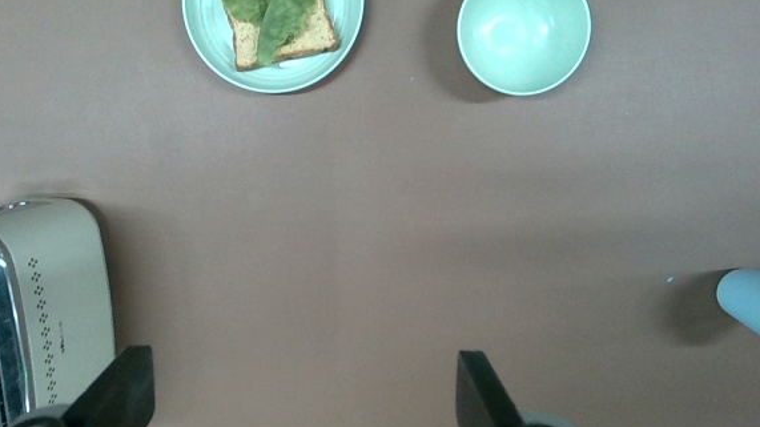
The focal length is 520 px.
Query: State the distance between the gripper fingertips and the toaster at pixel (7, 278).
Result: Around 15.4 in to the toaster at pixel (7, 278).
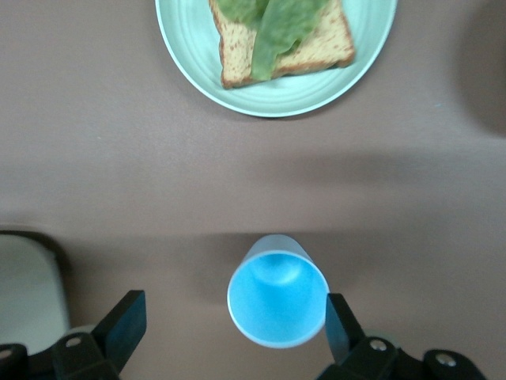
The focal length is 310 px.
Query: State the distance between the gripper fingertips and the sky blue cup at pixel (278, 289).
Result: Around 5.9 in to the sky blue cup at pixel (278, 289).
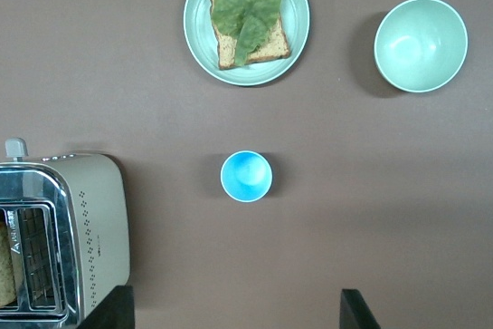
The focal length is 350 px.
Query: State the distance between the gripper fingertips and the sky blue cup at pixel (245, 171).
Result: Around 17.1 in to the sky blue cup at pixel (245, 171).
